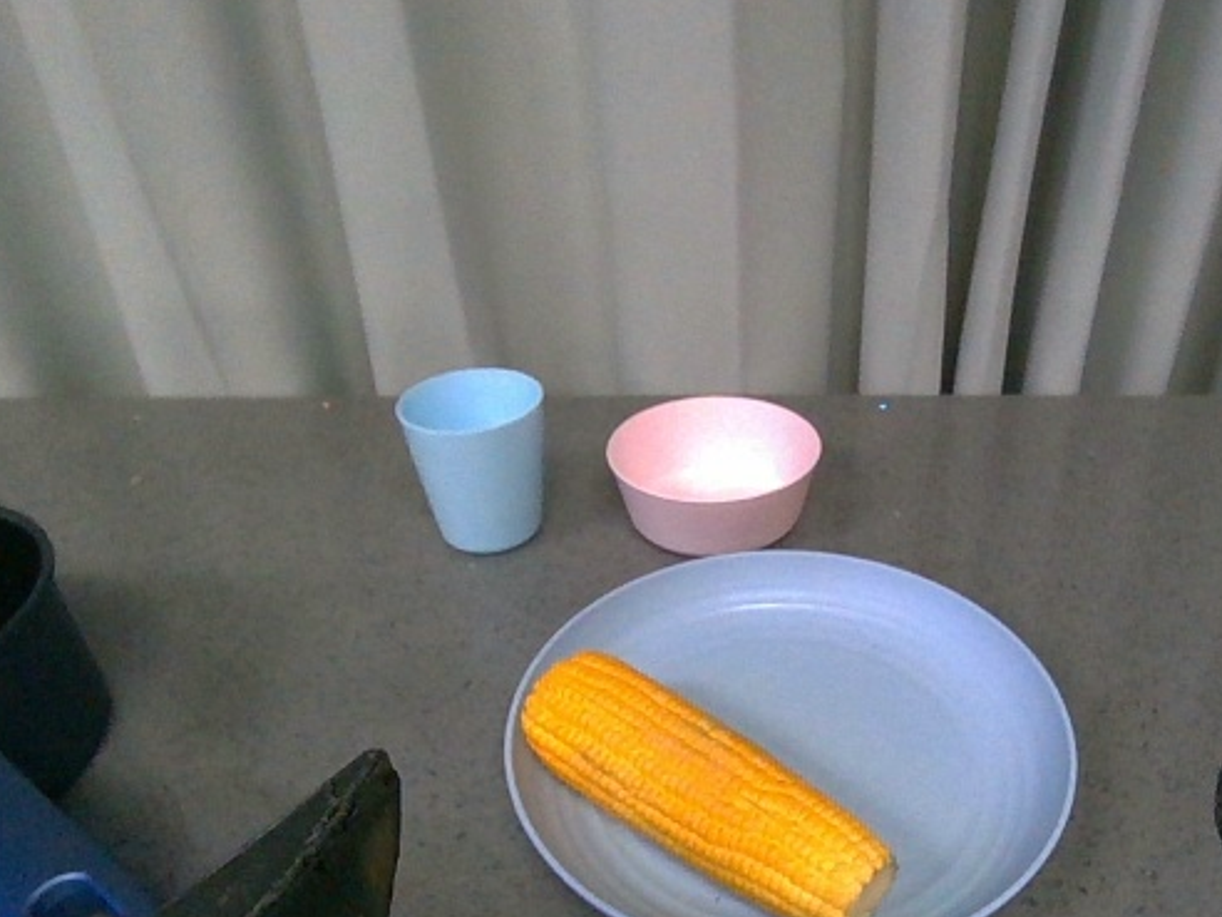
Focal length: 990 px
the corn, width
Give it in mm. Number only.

47

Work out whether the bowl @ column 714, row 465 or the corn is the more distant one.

bowl

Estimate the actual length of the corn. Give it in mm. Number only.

157

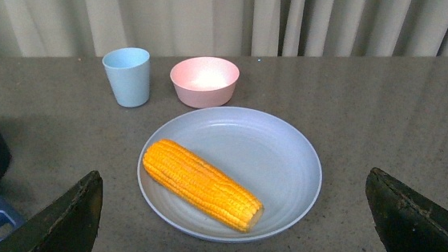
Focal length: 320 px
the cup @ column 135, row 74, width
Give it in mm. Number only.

68

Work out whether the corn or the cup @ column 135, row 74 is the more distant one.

cup

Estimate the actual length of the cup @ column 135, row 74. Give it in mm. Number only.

103

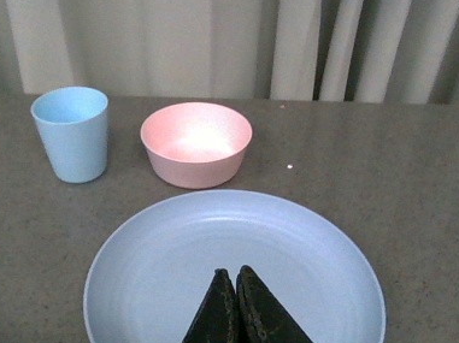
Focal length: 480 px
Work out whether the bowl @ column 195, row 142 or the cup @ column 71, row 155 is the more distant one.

bowl

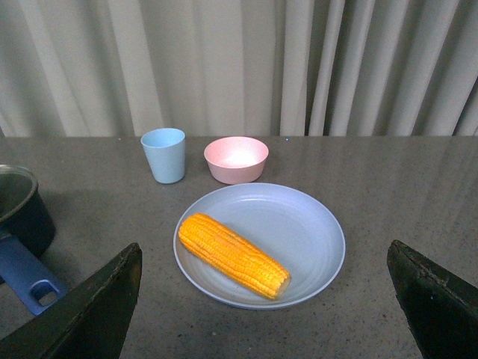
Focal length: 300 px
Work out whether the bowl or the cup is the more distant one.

bowl

